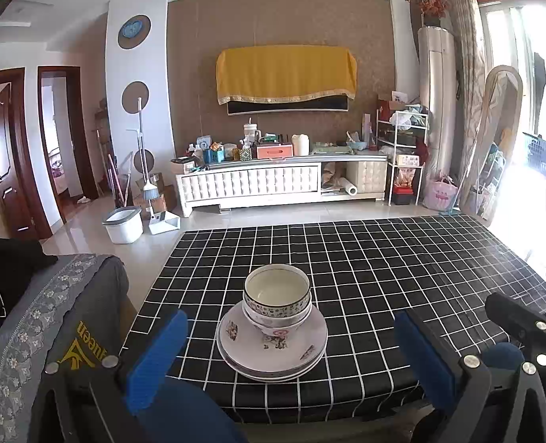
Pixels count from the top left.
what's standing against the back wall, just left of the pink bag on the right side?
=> a white shelf rack
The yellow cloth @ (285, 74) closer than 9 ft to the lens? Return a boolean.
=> true
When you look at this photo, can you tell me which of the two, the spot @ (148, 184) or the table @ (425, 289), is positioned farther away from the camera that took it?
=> the spot @ (148, 184)
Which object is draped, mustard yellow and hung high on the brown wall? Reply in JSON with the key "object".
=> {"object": "cloth"}
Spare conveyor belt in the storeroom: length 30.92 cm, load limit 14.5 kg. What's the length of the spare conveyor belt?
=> The spare conveyor belt is 30.92 cm long.
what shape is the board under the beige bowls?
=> It's round.
